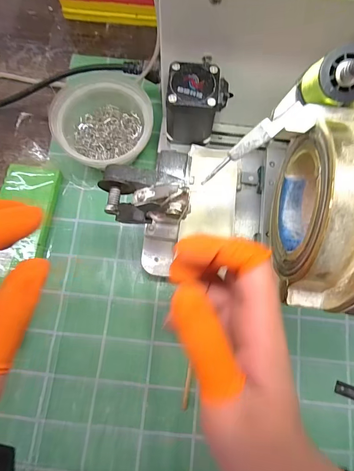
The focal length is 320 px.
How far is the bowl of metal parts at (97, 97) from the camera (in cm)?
33.0
